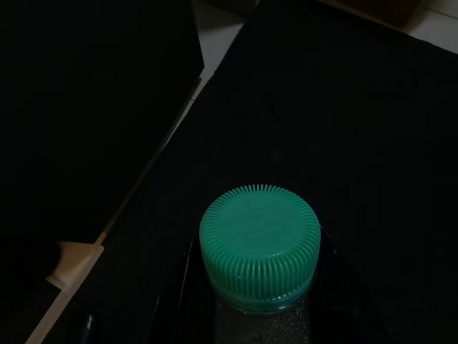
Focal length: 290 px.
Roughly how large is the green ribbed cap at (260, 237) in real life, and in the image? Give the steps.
Actual size ≈ 3.4 cm
Endpoints: (260, 185), (260, 311)
Apparent size = 311 - 185 = 126 px
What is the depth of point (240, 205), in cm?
7.9
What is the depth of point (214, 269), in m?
0.069
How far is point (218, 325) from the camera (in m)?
0.075
